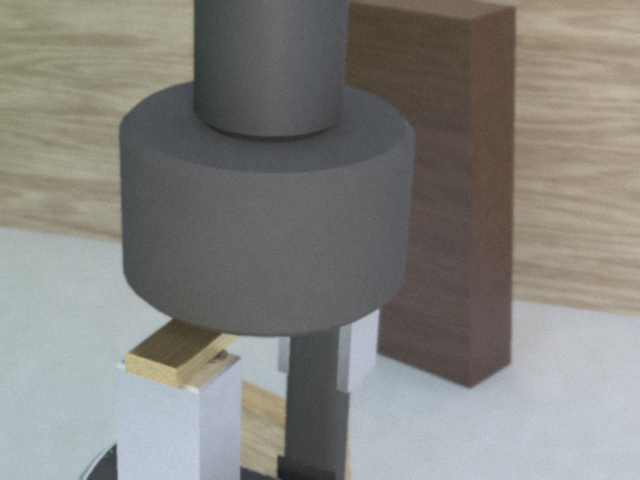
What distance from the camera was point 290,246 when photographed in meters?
0.328

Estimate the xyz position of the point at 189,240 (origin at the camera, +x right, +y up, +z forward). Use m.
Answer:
(-0.033, 0.000, 0.331)

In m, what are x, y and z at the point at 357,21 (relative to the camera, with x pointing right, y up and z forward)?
(0.071, 0.412, 2.436)

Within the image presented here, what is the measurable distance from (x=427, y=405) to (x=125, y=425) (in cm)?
217.3

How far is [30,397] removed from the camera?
258.6 centimetres

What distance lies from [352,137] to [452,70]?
78.70 inches

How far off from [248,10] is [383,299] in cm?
8.8

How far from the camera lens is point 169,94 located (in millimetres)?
370

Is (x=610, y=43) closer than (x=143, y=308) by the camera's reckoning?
Yes

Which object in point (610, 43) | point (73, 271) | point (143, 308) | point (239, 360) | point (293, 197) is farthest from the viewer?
point (73, 271)

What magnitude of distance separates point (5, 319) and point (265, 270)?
8.844 ft

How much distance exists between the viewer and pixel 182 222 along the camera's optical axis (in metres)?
0.330

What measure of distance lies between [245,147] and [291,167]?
0.057ft

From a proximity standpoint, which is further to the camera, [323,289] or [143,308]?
[143,308]

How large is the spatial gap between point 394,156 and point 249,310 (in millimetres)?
55

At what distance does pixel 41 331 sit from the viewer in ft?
9.391

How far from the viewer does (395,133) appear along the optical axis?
350mm

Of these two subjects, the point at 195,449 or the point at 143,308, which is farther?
the point at 143,308

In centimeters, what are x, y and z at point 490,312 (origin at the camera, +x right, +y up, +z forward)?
(33.2, -14.1, 251.7)

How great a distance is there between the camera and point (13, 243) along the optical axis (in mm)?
3352

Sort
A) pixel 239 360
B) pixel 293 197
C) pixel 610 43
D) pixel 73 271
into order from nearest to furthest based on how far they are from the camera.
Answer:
pixel 293 197
pixel 239 360
pixel 610 43
pixel 73 271

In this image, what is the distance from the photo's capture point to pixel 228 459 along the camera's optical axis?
0.353m

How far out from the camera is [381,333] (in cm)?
265.8
